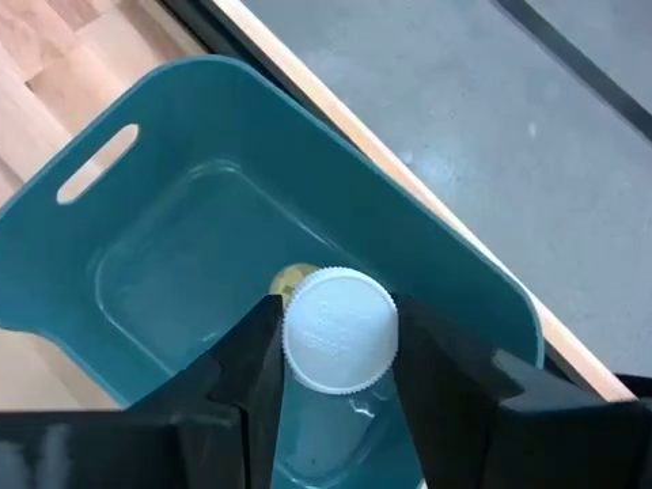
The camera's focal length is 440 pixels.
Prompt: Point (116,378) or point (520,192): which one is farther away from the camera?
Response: The farther one is point (520,192).

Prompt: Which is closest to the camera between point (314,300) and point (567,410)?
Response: The closer one is point (567,410).

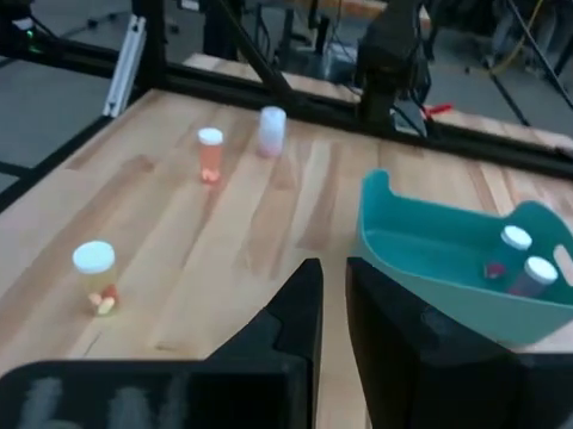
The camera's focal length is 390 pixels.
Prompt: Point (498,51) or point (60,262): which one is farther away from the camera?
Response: The farther one is point (498,51).

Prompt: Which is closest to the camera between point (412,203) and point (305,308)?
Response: The closer one is point (305,308).

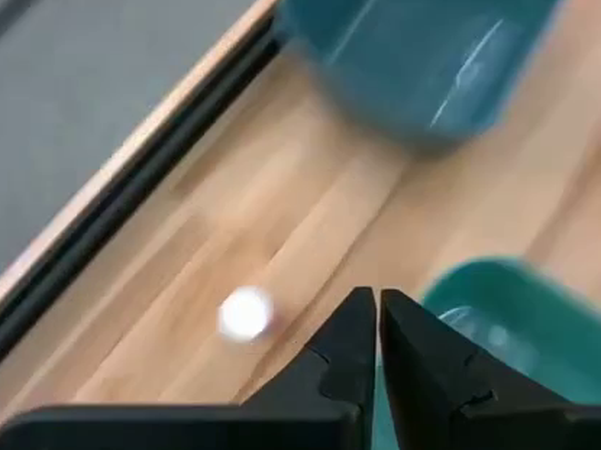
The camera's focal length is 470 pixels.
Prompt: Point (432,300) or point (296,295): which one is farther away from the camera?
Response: The farther one is point (296,295).

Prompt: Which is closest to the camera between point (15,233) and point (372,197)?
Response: The closer one is point (372,197).

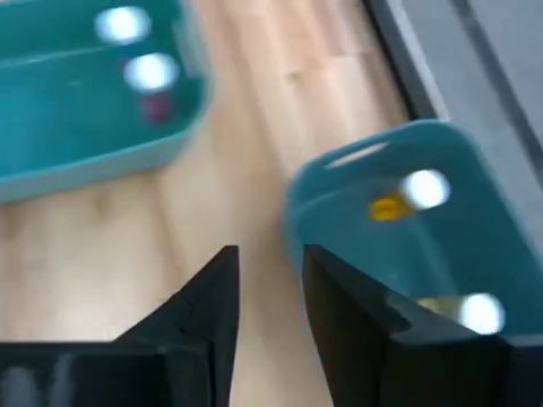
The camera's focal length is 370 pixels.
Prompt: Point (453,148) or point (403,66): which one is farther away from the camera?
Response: The farther one is point (403,66).

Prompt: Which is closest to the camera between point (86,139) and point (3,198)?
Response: The closer one is point (3,198).

